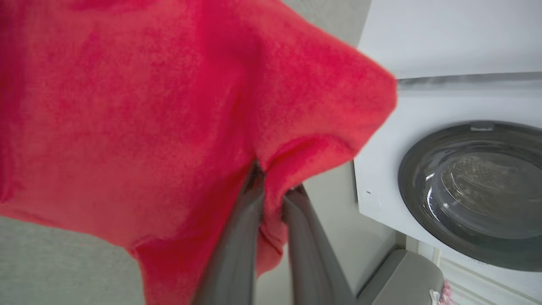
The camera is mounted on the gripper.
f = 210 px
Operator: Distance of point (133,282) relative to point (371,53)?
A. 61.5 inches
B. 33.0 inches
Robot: B.
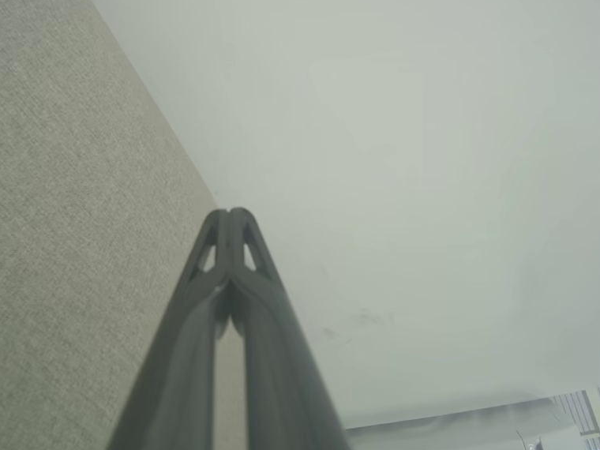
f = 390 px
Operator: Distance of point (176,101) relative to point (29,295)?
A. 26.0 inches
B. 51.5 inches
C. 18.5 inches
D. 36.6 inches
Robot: C.
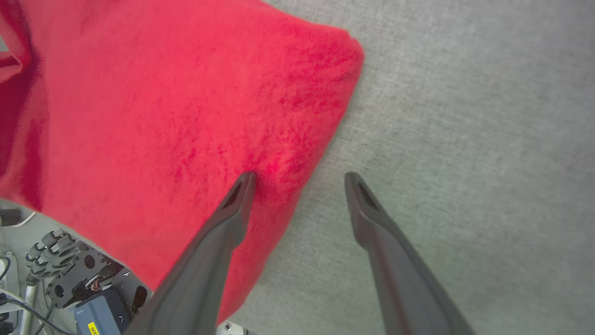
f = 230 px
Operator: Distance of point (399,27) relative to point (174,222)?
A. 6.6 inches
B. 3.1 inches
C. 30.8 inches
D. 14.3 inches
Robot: A.
